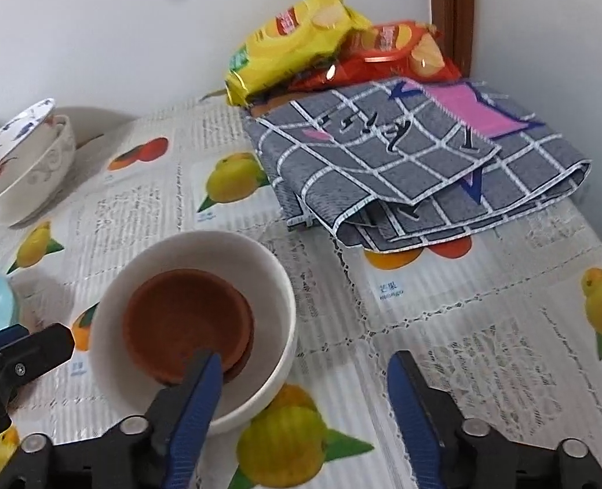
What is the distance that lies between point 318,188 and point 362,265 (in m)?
0.06

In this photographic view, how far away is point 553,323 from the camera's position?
19.1 cm

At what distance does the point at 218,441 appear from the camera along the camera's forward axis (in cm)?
18.5

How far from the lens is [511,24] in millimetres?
369

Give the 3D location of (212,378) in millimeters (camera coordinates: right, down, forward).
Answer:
(-27, 40, 100)

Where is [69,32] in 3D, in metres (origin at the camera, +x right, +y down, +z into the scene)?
(-0.326, -0.307, 0.360)

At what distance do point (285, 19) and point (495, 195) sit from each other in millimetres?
309

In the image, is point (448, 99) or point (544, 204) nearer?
point (544, 204)

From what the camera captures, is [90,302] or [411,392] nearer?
[411,392]

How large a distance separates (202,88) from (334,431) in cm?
49.0

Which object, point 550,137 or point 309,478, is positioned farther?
point 550,137

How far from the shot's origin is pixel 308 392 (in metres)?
0.20

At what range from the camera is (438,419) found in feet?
0.25

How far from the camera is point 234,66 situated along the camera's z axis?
14.86 inches

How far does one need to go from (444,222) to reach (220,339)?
170 mm

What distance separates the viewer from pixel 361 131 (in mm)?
296

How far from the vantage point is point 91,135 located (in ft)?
1.59

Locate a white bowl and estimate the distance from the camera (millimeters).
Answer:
(240, 254), 207 millimeters
